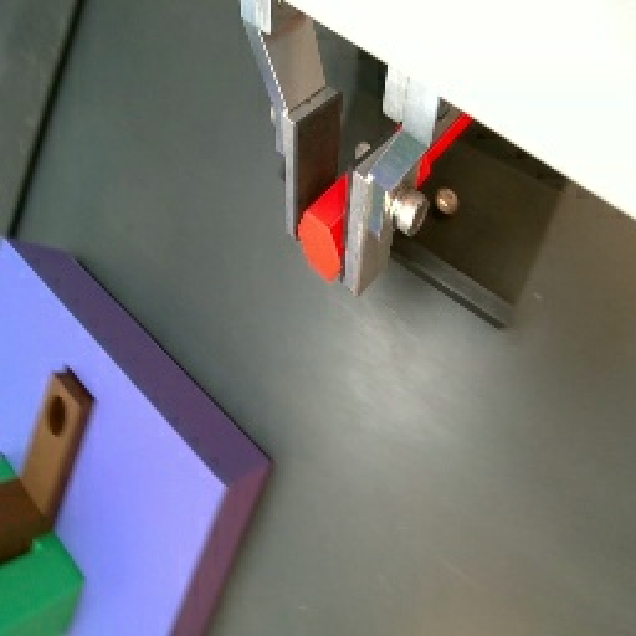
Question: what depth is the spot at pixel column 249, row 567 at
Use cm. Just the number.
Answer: 25.3

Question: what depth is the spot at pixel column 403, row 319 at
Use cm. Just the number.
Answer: 22.1

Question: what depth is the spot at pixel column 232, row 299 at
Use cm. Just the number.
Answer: 26.6

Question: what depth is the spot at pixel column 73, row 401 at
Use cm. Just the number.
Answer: 23.2

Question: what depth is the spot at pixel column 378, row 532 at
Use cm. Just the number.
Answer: 22.2

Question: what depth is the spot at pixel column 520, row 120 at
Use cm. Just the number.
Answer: 6.6

